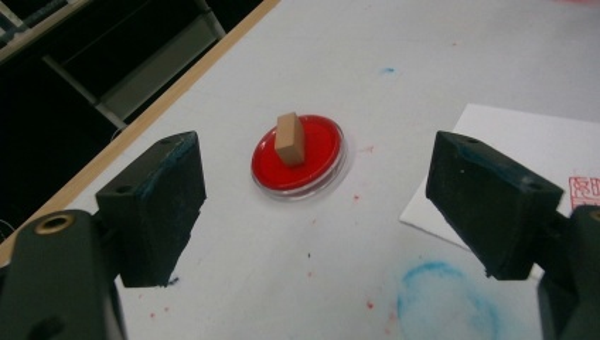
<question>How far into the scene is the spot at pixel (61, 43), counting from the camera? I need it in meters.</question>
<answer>1.26 m</answer>
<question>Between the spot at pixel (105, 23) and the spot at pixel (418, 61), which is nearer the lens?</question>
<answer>The spot at pixel (418, 61)</answer>
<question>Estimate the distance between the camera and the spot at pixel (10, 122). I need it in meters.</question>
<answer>1.25 m</answer>
